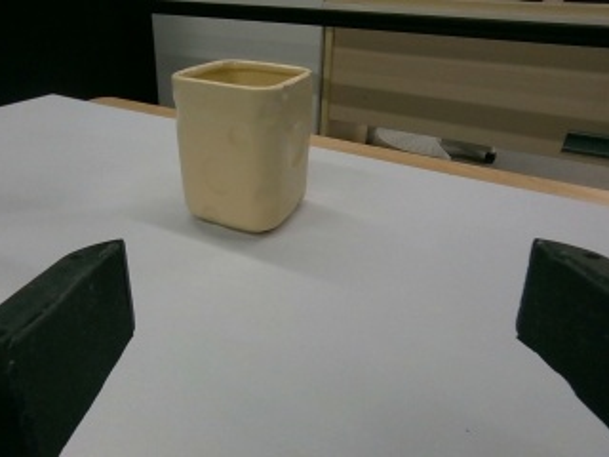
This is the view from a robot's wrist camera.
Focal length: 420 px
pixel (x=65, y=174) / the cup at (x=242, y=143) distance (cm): 22.8
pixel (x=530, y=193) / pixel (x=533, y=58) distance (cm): 104.8
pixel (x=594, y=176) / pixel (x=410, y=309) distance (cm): 192.9
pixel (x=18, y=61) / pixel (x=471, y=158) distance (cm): 193.3
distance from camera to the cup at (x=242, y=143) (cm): 26.7
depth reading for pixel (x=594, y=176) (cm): 177.1
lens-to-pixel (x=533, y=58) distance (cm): 121.8
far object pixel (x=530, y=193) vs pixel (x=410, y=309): pixel (x=530, y=193)
